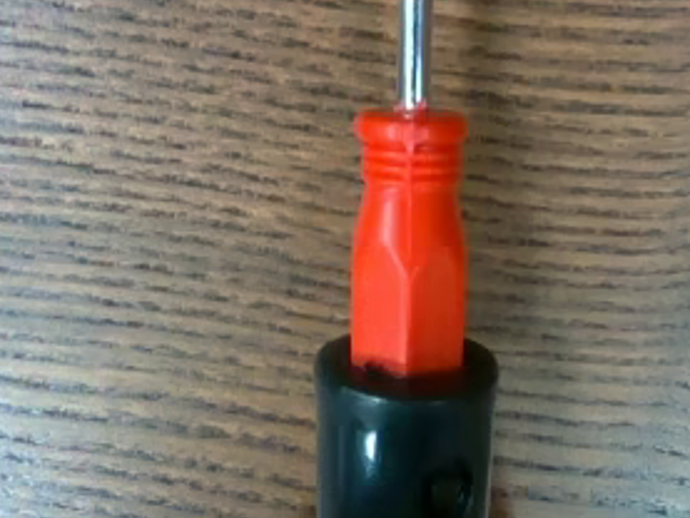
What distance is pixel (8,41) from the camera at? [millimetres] Roughly 85 millimetres.
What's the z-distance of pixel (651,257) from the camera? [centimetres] I'd say 8.3 centimetres.
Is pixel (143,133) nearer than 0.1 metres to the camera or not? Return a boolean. True
